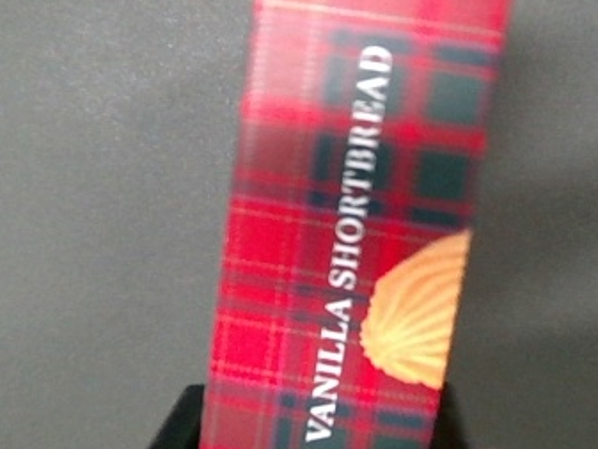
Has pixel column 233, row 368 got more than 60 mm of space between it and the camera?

Yes.

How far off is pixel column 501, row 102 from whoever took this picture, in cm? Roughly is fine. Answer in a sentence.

The depth of pixel column 501, row 102 is 20 cm.

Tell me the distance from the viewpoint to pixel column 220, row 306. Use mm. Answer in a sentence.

Pixel column 220, row 306 has a depth from the camera of 116 mm.

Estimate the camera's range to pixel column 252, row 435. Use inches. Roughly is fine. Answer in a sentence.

The distance from the camera to pixel column 252, row 435 is 5 in.

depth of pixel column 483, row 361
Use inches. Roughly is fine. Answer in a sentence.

The camera is separated from pixel column 483, row 361 by 8 in.

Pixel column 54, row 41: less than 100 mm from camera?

No.

